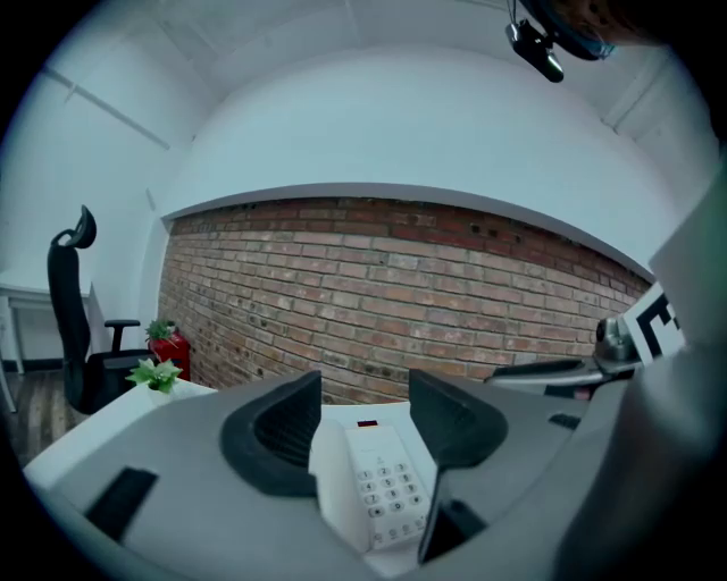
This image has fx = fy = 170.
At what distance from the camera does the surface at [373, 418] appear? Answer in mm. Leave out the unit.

373

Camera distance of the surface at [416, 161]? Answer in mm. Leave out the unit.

485

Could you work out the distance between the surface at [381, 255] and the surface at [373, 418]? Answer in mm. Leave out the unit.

515

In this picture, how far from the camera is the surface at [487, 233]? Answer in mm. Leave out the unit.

551

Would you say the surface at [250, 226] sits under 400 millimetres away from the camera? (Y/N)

N.

